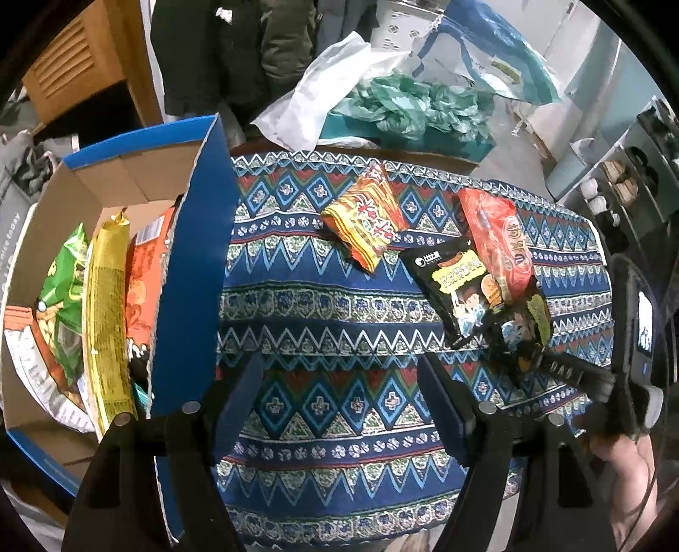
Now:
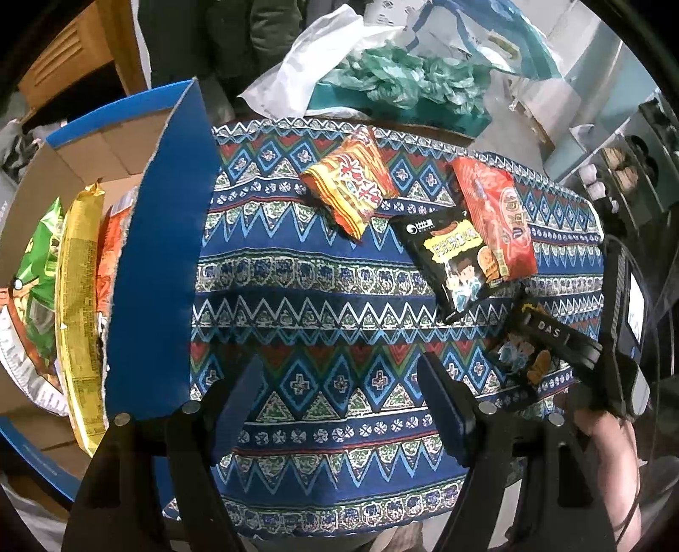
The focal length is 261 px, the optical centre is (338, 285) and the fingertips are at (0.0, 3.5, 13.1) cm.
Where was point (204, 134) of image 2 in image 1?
[225, 167]
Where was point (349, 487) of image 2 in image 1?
[364, 498]
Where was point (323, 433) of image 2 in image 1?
[341, 449]
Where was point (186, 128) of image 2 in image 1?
[210, 163]
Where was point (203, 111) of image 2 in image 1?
[225, 146]
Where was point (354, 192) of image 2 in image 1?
[370, 229]
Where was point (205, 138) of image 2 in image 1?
[226, 171]
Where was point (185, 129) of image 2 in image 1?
[209, 164]
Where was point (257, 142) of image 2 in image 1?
[275, 176]
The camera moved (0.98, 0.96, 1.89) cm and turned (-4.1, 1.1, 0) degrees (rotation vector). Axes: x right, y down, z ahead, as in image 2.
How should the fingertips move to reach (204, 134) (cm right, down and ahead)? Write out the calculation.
Match in image 1: (225, 167)
Lens distortion: too large to triangulate
Estimated depth ≈ 17.4 cm
Right of the camera ≈ -11.5 cm
Down from the camera ≈ -12.9 cm
Offset = (right, down, depth) − fingertips = (-11.5, -12.9, 17.4) − (0.0, 3.5, 13.1) = (-11.5, -16.4, 4.3) cm
Is that point where the fingertips would close? no
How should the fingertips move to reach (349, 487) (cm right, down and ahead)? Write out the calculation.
Match in image 1: (364, 498)
Lens distortion: too large to triangulate
Estimated depth ≈ 16.0 cm
Right of the camera ≈ 0.9 cm
Down from the camera ≈ 15.8 cm
Offset = (right, down, depth) − fingertips = (0.9, 15.8, 16.0) − (0.0, 3.5, 13.1) = (0.9, 12.3, 2.9) cm
Is that point where the fingertips would close? no
